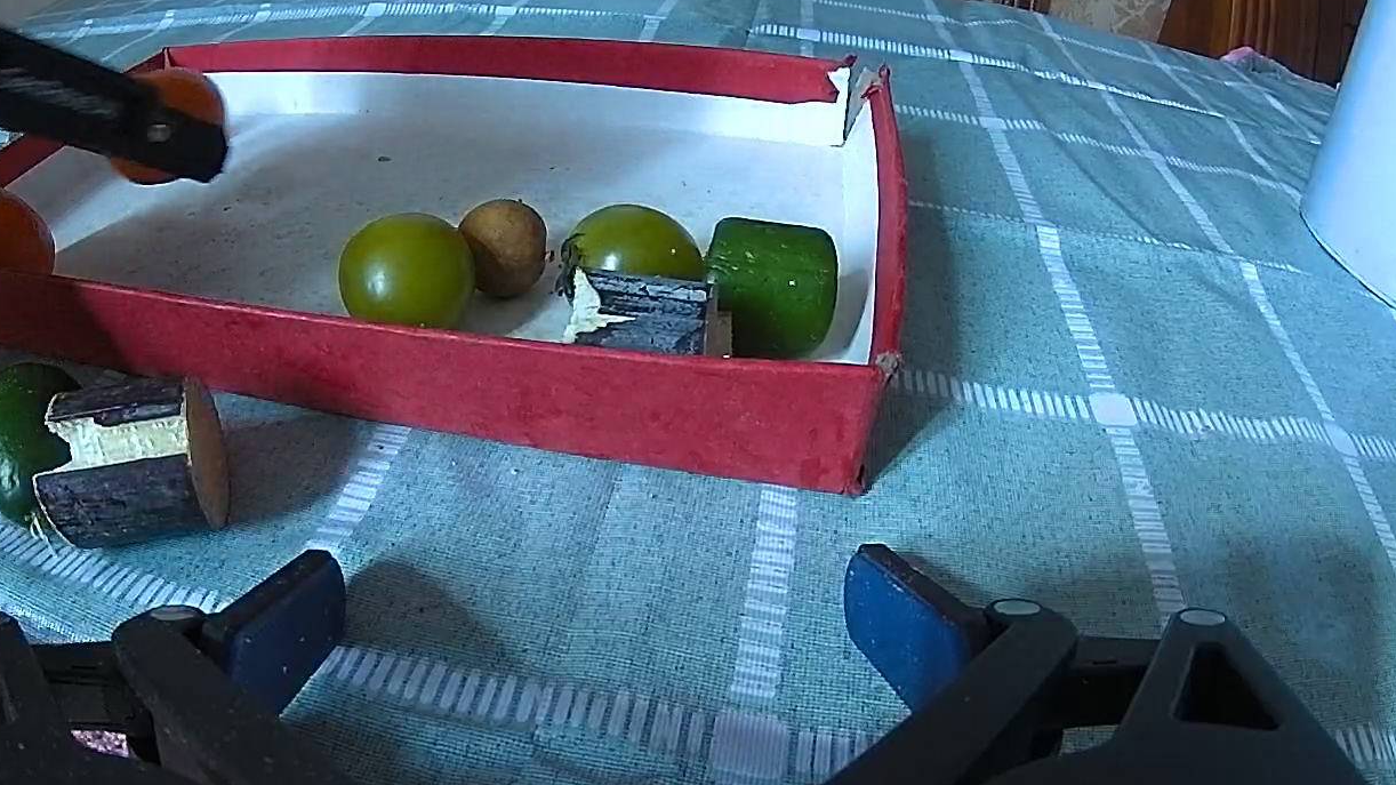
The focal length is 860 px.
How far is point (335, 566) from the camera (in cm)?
13.3
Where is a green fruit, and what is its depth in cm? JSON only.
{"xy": [6, 433], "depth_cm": 16.1}
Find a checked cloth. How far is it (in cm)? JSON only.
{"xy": [1120, 456], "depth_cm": 18.5}
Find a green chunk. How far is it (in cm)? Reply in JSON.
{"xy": [773, 285], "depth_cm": 19.6}
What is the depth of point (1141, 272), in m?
0.255
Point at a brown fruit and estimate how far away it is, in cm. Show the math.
Position in the image: (505, 247)
Edge pixels: (493, 198), (522, 296)
Apparent span = √((522 − 493)² + (296 − 198)²) = 102 px
Actual span ≈ 2.8 cm
Distance from the camera = focal length × actual span / apparent span = 860 × 2.8 / 102 = 23.6 cm
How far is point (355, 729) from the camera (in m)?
0.135
